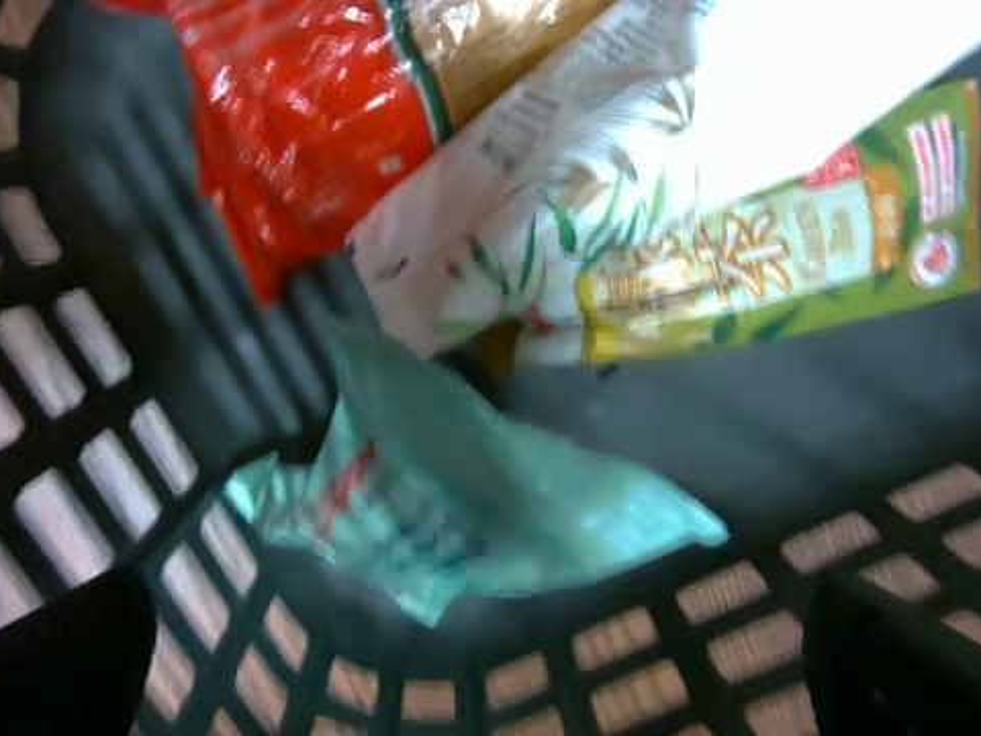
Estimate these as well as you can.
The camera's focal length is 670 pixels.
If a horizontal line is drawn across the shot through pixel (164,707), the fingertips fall above it.
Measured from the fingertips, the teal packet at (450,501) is 4 cm away.
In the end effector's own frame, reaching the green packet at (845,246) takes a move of 9 cm right, 3 cm up and 9 cm forward.
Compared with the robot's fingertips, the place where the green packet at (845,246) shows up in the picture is higher.
